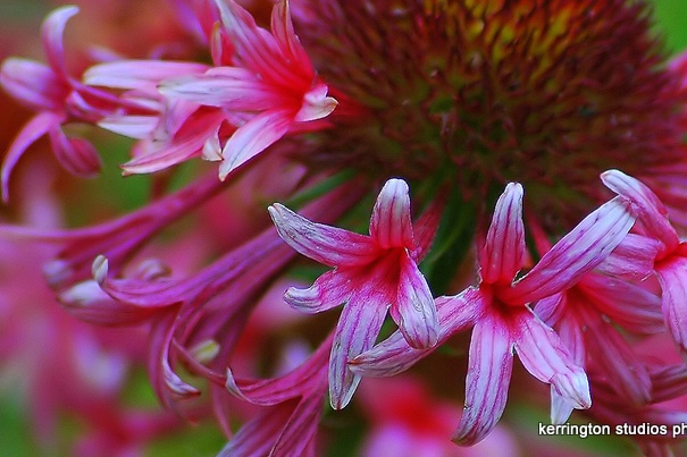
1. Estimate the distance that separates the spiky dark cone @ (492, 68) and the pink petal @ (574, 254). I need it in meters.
0.03
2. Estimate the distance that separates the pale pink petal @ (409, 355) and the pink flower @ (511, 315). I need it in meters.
0.01
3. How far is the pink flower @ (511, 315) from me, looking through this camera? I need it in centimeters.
11
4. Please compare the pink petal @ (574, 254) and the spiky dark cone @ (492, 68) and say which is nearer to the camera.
pink petal
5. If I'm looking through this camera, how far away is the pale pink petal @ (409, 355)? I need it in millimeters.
108
